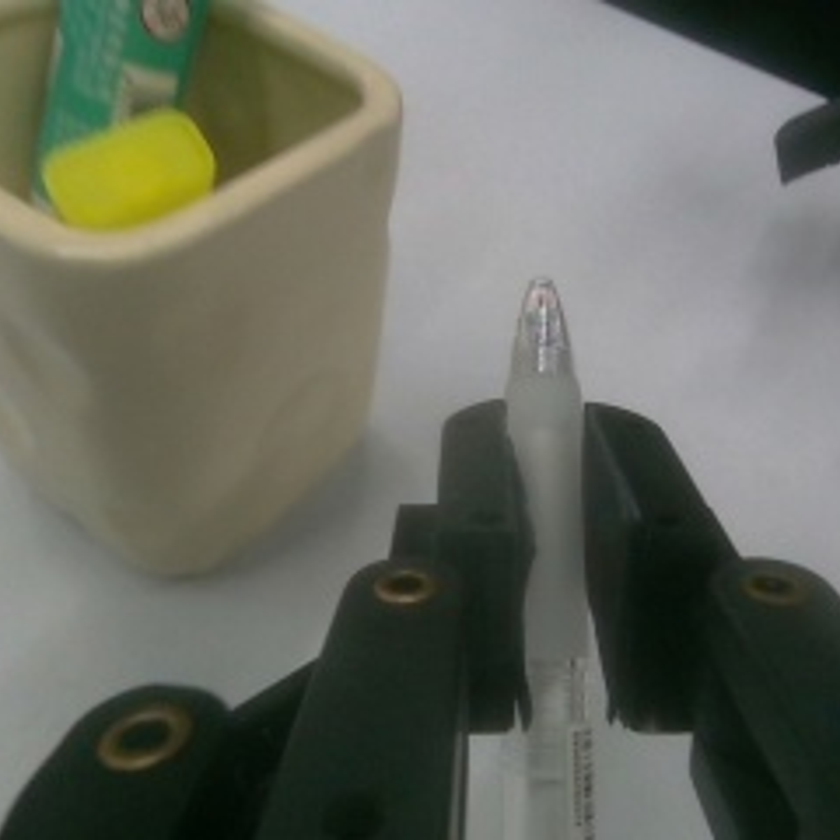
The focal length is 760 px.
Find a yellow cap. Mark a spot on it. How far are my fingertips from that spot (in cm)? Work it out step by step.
Where the fingertips would meet: pixel (537, 471), depth ≈ 11.4 cm
Yellow cap: pixel (124, 176), depth ≈ 11.1 cm
Ahead = object depth - fingertip depth = 11.1 - 11.4 = -0.3 cm
Right of the fingertips ≈ -6.1 cm
Down from the fingertips ≈ -4.3 cm
Total distance = sqrt(ahead^2 + right^2 + down^2) = sqrt((-0.3)^2 + (-6.1)^2 + (-4.3)^2) = 7.5 cm
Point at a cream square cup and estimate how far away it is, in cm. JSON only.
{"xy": [159, 348], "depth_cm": 12.4}
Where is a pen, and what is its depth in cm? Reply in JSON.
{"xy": [547, 750], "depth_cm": 8.1}
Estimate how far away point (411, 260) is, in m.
0.284
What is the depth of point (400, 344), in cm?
25.5
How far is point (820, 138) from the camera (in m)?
0.289
